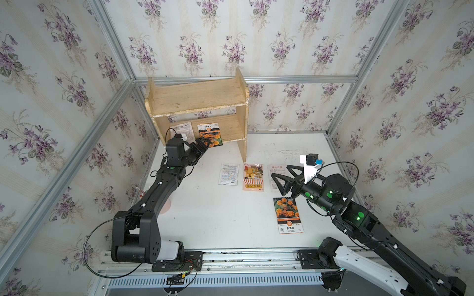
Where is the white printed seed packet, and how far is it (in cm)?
(229, 172), 102.7 cm
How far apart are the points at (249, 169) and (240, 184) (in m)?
0.111
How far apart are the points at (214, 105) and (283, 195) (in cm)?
43.7
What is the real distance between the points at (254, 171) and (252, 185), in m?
0.094
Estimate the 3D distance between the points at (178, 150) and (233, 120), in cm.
42.2
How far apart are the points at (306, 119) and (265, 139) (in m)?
0.309
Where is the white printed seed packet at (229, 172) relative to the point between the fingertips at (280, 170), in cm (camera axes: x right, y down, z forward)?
-19.9, 5.7, 38.1
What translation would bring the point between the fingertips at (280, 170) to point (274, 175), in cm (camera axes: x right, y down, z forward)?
-3.0, 1.2, -4.2
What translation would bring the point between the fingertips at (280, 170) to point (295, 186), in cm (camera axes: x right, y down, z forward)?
2.6, 3.8, -9.1
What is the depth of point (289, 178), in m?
0.550
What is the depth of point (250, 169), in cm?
103.9
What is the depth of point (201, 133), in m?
0.920
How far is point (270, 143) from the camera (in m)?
1.169
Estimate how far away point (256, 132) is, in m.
1.274
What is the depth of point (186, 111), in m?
0.718
